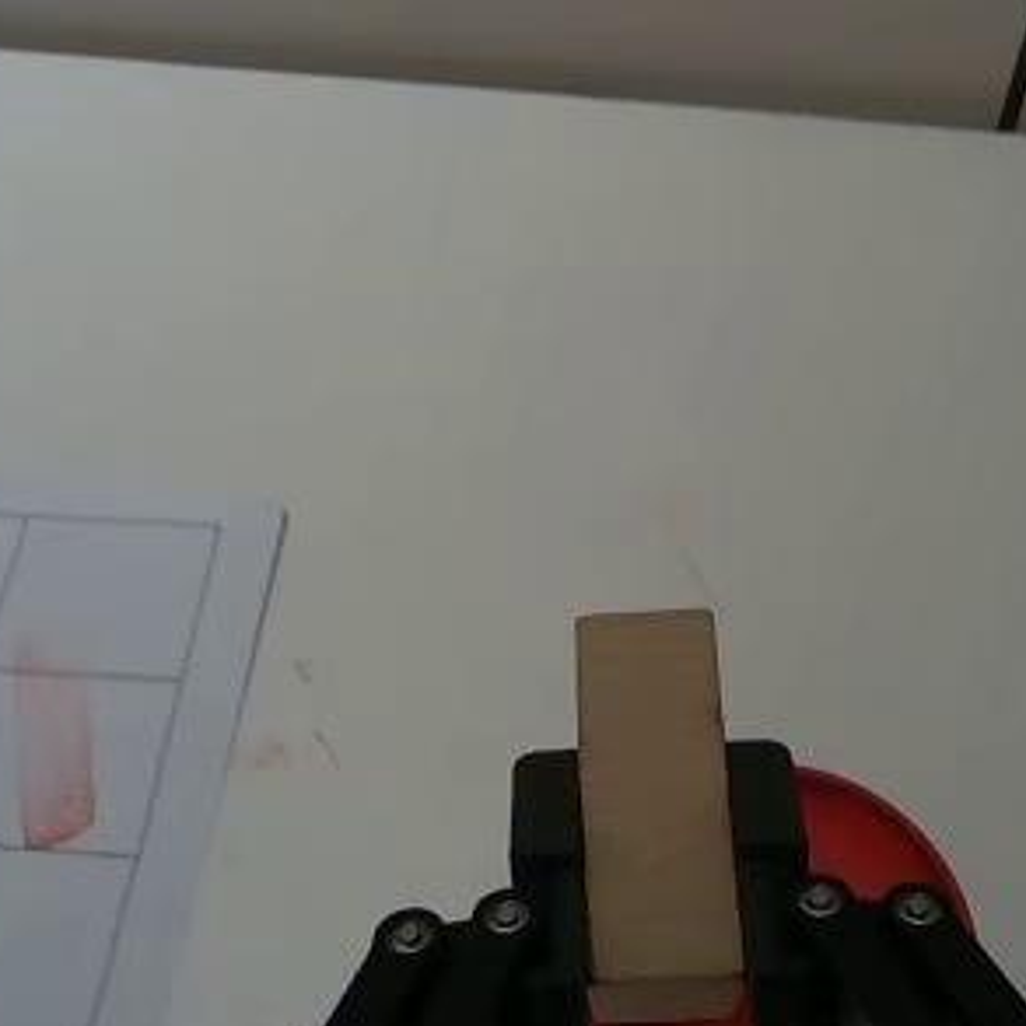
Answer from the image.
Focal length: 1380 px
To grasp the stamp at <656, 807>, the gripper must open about 0.017 meters.
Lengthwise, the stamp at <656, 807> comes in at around 0.046 meters.
